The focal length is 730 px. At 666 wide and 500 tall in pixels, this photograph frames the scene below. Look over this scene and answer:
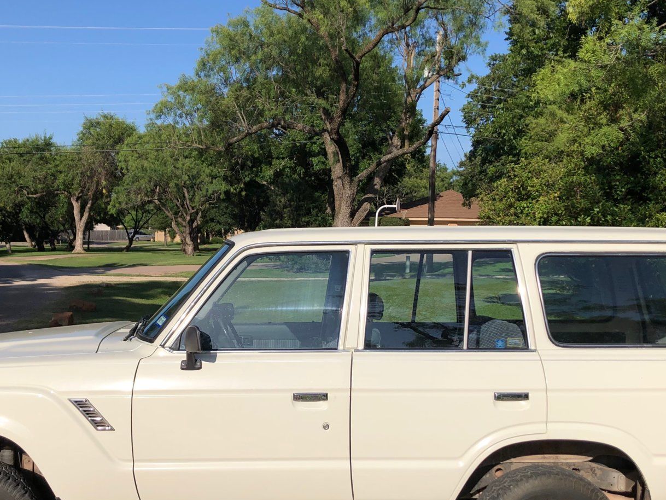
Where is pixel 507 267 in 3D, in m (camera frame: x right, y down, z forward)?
(0.95, 0.09, 3.99)

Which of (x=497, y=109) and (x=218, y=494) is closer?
(x=218, y=494)

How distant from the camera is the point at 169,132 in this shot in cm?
4189

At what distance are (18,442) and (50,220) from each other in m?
68.3

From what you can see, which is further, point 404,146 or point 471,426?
point 404,146

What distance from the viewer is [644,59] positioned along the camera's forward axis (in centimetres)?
1117

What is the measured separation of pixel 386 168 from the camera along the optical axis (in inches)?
1438

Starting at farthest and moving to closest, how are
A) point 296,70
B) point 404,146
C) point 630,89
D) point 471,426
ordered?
1. point 404,146
2. point 296,70
3. point 630,89
4. point 471,426

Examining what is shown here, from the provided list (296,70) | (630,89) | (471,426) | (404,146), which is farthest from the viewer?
(404,146)

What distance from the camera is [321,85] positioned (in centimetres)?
2795

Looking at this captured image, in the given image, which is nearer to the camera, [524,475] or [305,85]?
[524,475]

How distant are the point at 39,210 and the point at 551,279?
223ft

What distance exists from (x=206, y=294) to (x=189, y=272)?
29.7 meters

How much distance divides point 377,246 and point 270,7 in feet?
77.7

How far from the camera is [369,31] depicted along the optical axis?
26195mm

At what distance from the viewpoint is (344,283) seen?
3954mm

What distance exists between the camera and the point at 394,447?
3699mm

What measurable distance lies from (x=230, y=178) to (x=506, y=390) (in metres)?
46.7

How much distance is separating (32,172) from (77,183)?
14.1 feet

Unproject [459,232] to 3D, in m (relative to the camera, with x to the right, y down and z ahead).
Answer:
(0.70, -0.10, 4.08)

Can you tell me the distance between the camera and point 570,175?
12.5 metres

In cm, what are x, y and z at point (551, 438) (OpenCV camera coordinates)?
(111, 96, 371)

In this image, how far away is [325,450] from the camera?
369 cm
